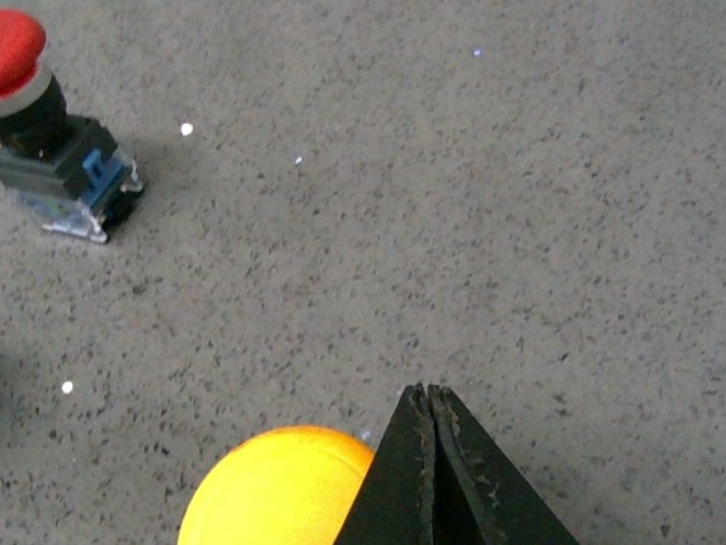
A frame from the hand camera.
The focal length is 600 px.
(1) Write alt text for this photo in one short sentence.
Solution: A red-topped push button and a round yellow object lie on a speckled grey surface, with dark gripper fingers in front.
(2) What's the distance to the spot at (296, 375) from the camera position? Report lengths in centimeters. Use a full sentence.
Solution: Along the camera's viewing axis, the spot at (296, 375) is 19.3 centimeters out.
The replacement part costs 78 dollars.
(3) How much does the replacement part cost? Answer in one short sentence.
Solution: The replacement part costs 78 dollars.
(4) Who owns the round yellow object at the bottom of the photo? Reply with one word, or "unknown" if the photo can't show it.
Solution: Unknown
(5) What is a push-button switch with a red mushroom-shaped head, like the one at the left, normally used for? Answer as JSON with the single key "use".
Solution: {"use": "stopping a machine in an emergency"}
